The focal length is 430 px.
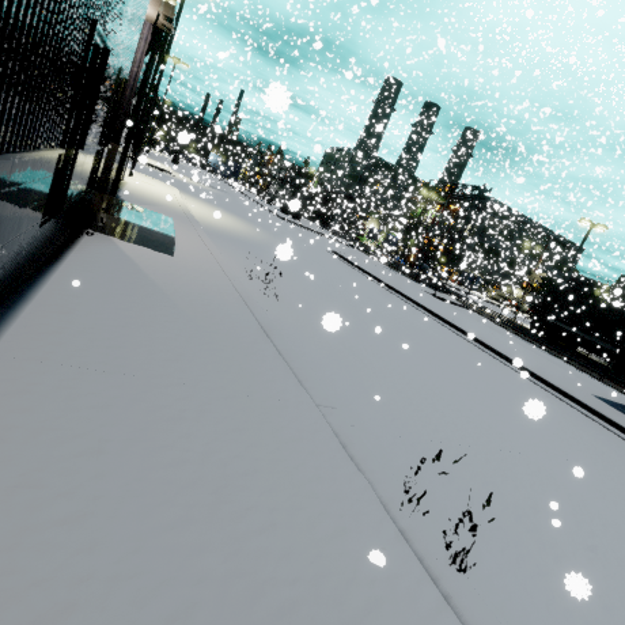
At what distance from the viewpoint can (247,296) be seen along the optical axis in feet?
30.8

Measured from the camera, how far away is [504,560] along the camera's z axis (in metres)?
4.46

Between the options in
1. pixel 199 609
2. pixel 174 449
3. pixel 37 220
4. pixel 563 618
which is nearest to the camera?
pixel 199 609

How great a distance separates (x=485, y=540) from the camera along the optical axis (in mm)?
4688

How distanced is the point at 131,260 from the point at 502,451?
25.4 feet

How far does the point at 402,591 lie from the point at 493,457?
180 inches

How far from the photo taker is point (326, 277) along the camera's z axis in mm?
19052

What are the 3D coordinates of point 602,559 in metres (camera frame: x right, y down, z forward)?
(3.67, 3.12, 5.29)

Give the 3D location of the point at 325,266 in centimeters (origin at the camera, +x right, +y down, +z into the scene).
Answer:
(73, -235, 2264)

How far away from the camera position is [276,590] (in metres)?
2.77

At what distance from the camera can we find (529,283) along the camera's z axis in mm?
40309

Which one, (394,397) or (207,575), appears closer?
(207,575)

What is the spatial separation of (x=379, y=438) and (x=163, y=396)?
3.10 m

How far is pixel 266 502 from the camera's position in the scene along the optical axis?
3.53 metres

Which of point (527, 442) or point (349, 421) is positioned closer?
point (349, 421)

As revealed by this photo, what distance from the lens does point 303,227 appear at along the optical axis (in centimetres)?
4794

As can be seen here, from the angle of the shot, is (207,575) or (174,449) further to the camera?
(174,449)

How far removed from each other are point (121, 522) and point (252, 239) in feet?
62.2

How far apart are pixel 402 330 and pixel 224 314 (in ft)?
26.8

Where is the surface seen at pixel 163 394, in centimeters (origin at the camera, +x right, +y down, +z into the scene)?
(-149, 83, 446)

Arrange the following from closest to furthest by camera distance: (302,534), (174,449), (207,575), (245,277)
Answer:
(207,575)
(302,534)
(174,449)
(245,277)

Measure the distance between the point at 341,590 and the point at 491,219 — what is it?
7650 centimetres

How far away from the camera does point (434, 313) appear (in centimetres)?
2072
